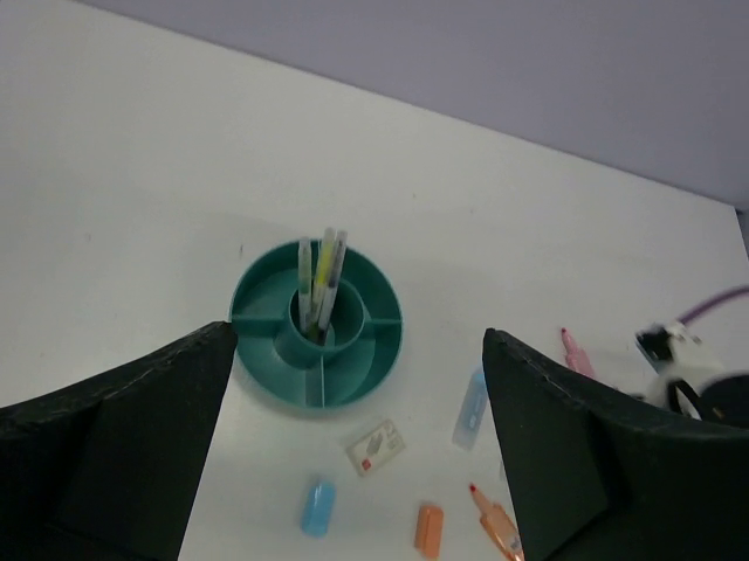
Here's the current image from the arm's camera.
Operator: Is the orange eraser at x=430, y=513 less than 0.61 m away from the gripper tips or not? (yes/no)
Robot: Yes.
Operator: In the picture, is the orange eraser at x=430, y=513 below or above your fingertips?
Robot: Below.
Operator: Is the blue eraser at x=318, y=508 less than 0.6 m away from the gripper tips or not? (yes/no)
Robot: Yes.
